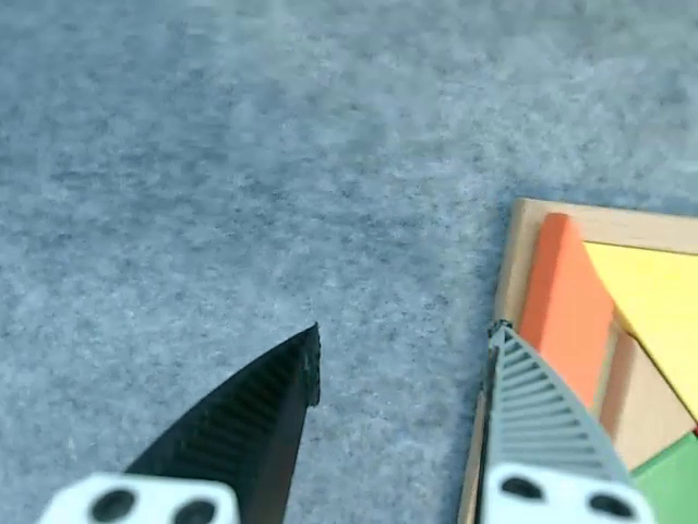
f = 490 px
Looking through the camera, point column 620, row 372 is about 0.142 m away.
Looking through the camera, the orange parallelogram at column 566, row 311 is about 0.135 m away.
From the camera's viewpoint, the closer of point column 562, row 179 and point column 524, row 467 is point column 524, row 467.
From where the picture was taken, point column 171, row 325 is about 0.145 m away.
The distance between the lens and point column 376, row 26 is 0.130 m.
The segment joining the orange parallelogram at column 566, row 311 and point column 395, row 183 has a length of 0.059 m.
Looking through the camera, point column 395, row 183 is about 0.138 m away.
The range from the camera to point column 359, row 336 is 0.146 m.
